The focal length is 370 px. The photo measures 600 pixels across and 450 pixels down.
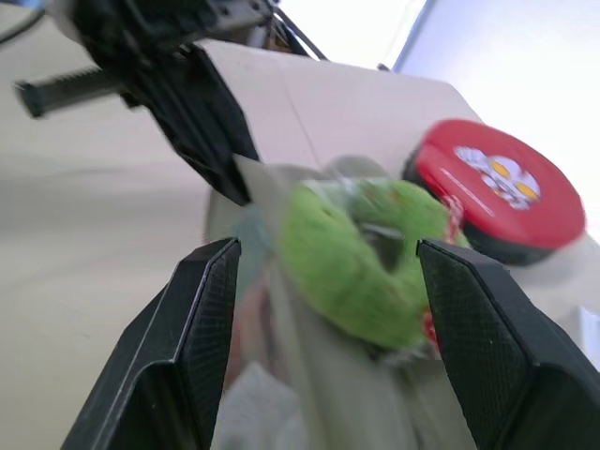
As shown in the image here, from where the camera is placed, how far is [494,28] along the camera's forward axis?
85.2 cm

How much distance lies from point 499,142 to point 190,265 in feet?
1.572

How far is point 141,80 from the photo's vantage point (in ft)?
0.483

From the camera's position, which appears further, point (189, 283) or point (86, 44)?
point (86, 44)

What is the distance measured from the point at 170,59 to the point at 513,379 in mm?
155

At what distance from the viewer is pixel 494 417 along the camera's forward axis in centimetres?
6.5

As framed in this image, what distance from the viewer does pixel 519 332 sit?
6.1 cm

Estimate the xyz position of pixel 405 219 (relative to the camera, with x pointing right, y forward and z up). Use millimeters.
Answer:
(39, 132, 2)

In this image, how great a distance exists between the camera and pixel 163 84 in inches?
5.84

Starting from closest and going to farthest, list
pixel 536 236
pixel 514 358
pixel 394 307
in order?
pixel 514 358 < pixel 394 307 < pixel 536 236

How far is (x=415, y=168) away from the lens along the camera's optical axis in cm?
39.1

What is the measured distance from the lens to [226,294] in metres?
0.085

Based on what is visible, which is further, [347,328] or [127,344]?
[347,328]

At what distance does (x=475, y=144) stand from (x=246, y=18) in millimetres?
364

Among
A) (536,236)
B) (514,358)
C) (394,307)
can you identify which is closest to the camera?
(514,358)

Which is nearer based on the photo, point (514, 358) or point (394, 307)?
point (514, 358)

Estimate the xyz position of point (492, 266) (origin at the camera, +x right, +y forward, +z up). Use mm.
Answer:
(41, 76, -9)

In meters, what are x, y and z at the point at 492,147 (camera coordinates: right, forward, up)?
(0.238, 0.443, 0.093)

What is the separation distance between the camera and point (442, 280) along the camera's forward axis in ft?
0.288

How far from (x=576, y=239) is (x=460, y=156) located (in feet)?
0.479

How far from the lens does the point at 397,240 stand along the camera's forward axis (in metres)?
0.130

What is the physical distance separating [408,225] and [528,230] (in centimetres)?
28.9
